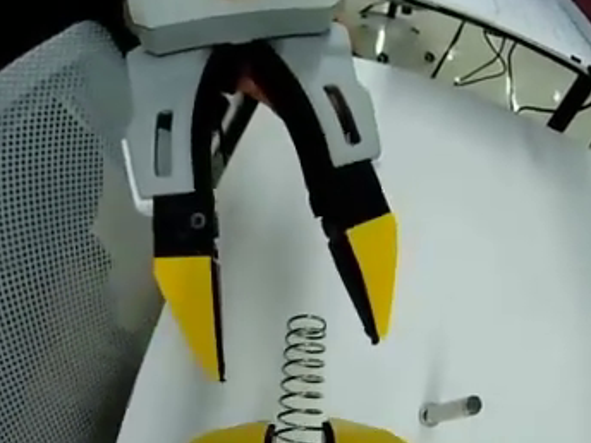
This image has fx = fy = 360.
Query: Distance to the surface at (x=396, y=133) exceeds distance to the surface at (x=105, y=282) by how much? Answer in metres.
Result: 0.141 meters.
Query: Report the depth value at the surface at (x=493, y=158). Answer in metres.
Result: 0.370 meters.
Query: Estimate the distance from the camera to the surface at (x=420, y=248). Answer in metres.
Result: 0.287 meters.
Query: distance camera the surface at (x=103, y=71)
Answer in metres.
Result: 0.194 meters.
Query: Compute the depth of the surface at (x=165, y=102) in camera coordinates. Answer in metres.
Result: 0.126 meters.
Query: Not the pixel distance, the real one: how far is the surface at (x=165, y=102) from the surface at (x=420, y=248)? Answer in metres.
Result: 0.230 meters.
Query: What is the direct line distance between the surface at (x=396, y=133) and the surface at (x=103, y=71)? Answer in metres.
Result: 0.283 meters.
